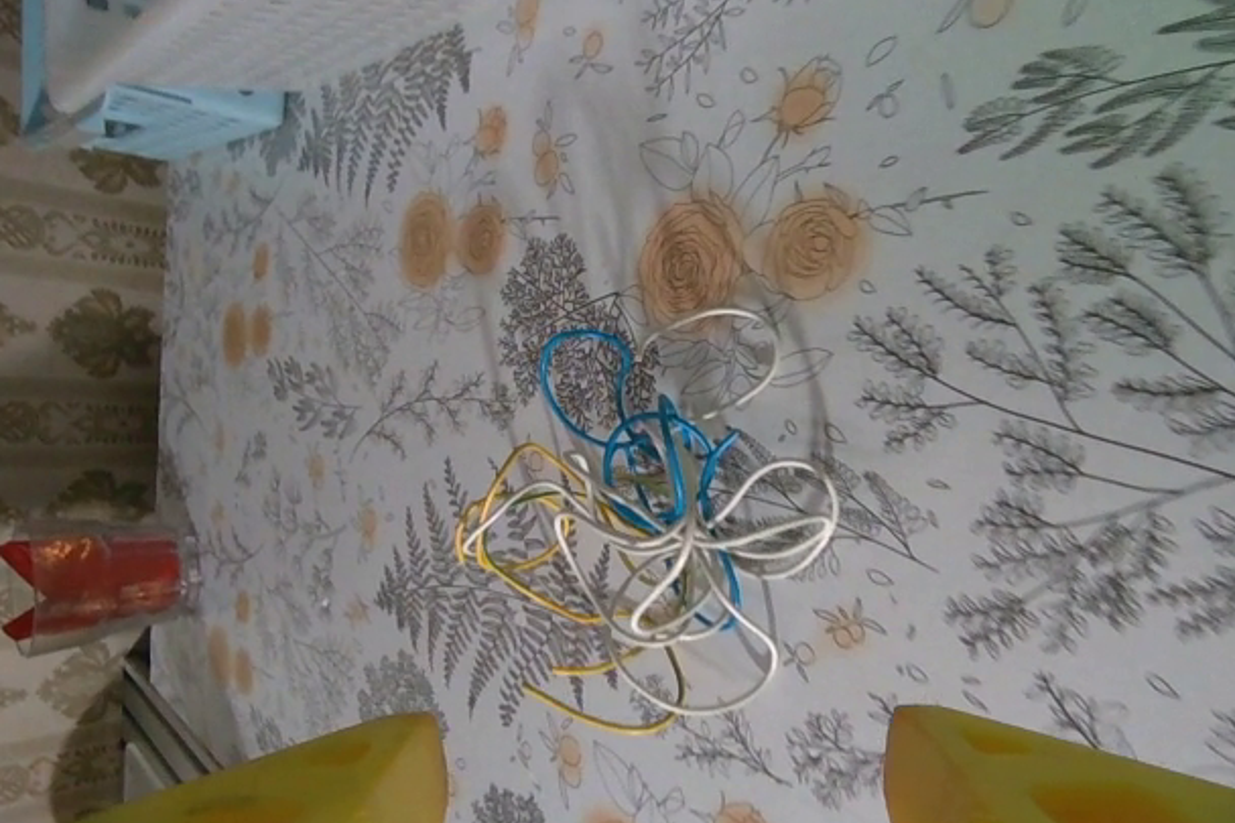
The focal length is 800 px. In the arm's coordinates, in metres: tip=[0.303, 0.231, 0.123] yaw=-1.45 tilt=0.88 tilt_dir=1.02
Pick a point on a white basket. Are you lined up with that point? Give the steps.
White basket: at (269, 25)
Going straight down, the gripper lands at: (1005, 626)
Gap right in the picture ≈ -0.202 m
Gap up in the picture ≈ 0.190 m
Picture right, in the arm's axes = (cos(yaw), sin(yaw)) = (cos(-1.45), sin(-1.45)) = (0.121, -0.993)
Picture up, in the arm's axes = (-sin(yaw), cos(yaw)) = (0.993, 0.121)
Move = gap right * picture right + gap up * picture up = -0.202 * (0.121, -0.993) + 0.190 * (0.993, 0.121) = (0.164, 0.224) m
Goal = tip + move = (0.303, 0.231) + (0.164, 0.224) = (0.467, 0.455) m
Distance to move = sqrt(0.164^2 + 0.224^2) = 0.278 m
Lined up (within 0.02 m)? 0.278 >= 0.02, so no
